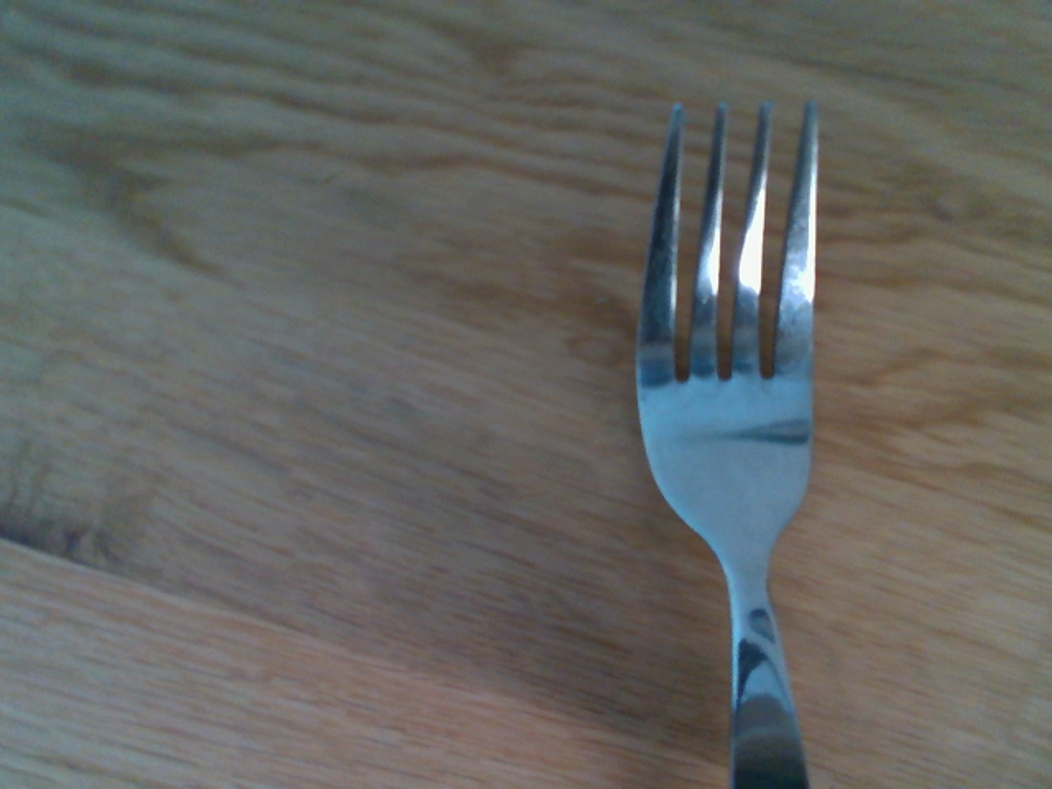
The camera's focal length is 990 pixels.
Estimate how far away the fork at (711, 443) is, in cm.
16.1
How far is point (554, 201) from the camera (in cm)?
16.5
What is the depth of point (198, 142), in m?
0.166
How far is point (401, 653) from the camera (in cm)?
16.4
